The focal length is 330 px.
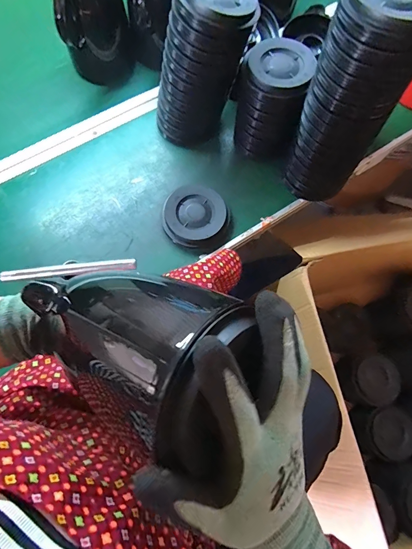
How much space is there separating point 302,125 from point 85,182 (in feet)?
1.31

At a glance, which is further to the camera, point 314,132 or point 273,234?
point 273,234

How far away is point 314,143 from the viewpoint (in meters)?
0.56

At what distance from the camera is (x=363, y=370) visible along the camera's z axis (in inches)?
33.62

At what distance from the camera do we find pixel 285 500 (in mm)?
219

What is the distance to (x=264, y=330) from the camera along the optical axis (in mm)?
215

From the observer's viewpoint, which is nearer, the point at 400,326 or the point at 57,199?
the point at 57,199

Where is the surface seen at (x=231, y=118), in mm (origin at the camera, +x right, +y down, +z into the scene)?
(49, -302, 649)

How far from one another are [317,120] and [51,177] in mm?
483

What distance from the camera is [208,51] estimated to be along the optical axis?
50.9 centimetres

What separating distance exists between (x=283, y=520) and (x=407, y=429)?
73.0 cm

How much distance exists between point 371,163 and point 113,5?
0.67 meters

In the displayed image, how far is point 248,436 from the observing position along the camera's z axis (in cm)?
18.9

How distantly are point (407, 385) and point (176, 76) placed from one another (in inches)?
32.83

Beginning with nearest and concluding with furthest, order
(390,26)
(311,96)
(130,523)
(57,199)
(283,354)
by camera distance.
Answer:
1. (283,354)
2. (130,523)
3. (390,26)
4. (311,96)
5. (57,199)

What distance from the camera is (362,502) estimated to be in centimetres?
54.5

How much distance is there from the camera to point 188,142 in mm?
675

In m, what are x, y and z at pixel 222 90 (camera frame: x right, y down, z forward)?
(0.028, -0.324, 0.589)

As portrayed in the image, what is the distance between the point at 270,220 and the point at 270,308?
1.435ft

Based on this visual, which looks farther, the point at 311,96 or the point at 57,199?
the point at 57,199

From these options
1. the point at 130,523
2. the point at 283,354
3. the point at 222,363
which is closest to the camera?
the point at 222,363

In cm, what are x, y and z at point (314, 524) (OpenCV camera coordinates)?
(7.8, 18.1, 24.2)

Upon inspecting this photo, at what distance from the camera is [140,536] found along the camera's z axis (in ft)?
0.84
